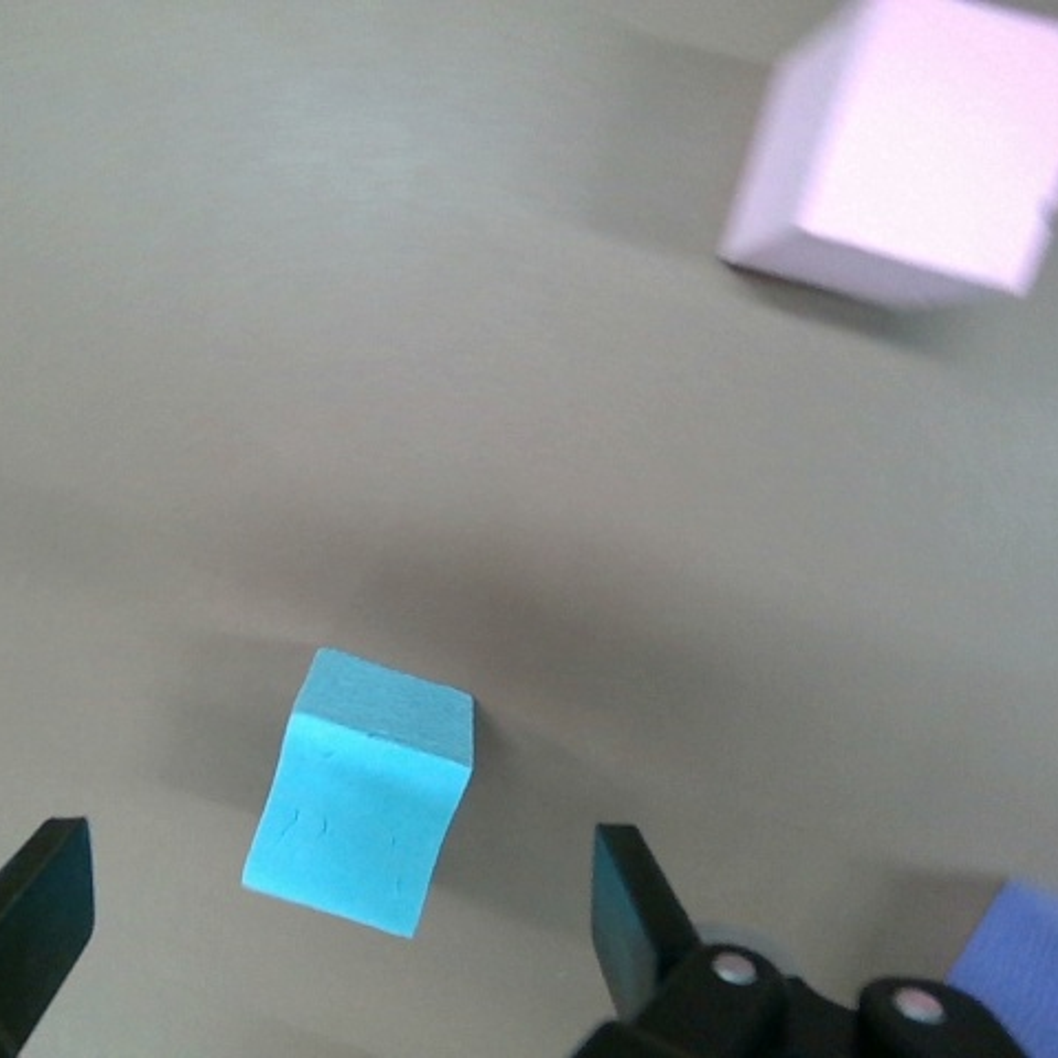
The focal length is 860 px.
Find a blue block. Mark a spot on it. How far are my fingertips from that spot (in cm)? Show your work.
Where the fingertips would meet: at (350, 843), depth ~ 16.4 cm
Blue block: at (380, 739), depth ~ 26.0 cm
Forward = object depth - fingertip depth = 26.0 - 16.4 = 9.6 cm
Right of the fingertips ~ 0.3 cm
Down from the fingertips ~ 0.3 cm
Distance = sqrt(forward**2 + right**2 + down**2) = sqrt(9.6**2 + 0.3**2 + 0.3**2) = 9.6 cm
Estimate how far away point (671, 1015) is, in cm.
9.6
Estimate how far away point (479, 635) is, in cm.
31.1
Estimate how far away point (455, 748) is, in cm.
26.9
